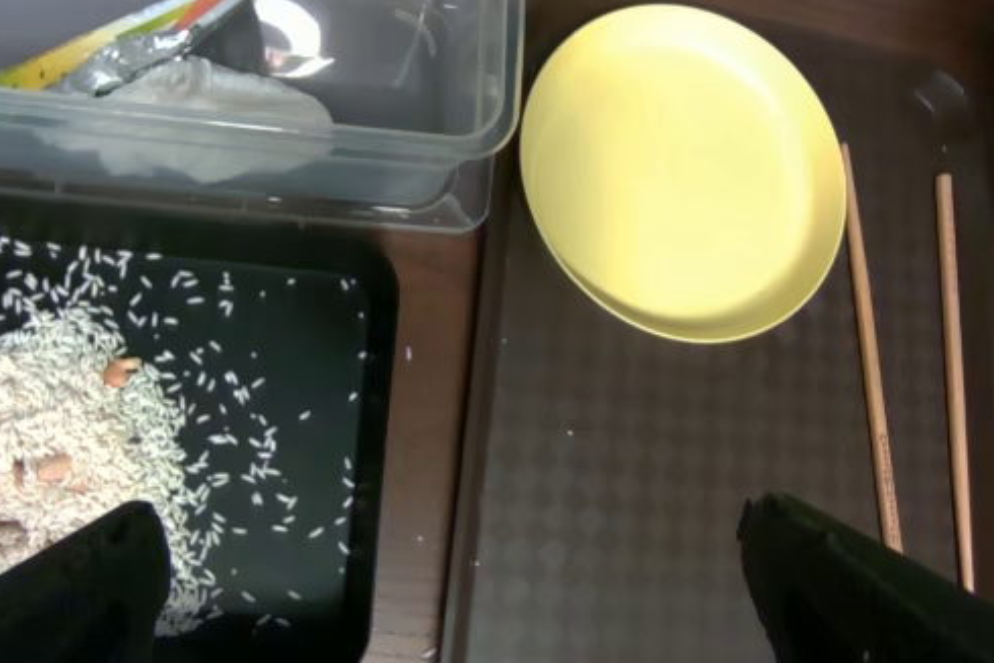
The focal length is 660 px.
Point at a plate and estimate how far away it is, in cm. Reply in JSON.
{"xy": [684, 173], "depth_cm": 36.3}
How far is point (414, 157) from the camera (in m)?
0.237
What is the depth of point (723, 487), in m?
0.338
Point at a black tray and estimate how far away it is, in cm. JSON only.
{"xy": [307, 335], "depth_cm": 31.3}
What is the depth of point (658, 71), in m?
0.371
